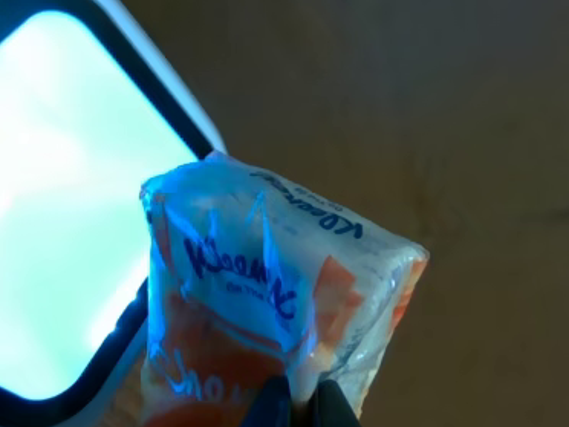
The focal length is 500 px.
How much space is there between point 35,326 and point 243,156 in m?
0.119

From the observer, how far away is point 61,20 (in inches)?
4.33

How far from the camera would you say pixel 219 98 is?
0.641ft

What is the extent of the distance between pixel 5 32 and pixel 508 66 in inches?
5.50

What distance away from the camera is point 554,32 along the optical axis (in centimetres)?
14.6

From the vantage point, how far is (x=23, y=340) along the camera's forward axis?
10.6 centimetres

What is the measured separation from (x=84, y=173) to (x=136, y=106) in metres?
0.021

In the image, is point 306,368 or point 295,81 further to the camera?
point 295,81

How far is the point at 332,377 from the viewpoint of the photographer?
0.295ft

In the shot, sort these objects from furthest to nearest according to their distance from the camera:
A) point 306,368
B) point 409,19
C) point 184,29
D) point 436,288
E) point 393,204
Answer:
point 436,288, point 393,204, point 184,29, point 409,19, point 306,368

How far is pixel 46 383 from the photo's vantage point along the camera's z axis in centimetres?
10.9

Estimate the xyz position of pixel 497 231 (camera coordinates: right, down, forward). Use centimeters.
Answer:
(8.7, 0.8, 19.8)

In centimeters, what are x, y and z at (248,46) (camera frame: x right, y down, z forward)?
(-1.3, -5.9, 17.8)

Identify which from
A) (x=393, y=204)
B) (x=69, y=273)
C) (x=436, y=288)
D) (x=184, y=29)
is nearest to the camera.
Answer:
(x=69, y=273)

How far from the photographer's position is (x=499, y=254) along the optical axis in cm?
20.5

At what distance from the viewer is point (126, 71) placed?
0.122 m

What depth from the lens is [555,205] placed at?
183mm

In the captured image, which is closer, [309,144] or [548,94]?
[548,94]

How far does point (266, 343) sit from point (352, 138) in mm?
114

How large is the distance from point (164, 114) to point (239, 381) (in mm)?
71

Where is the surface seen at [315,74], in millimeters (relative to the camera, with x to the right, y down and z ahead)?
(11, -50, 178)

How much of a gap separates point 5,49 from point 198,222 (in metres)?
0.053

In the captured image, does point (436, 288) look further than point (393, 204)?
Yes
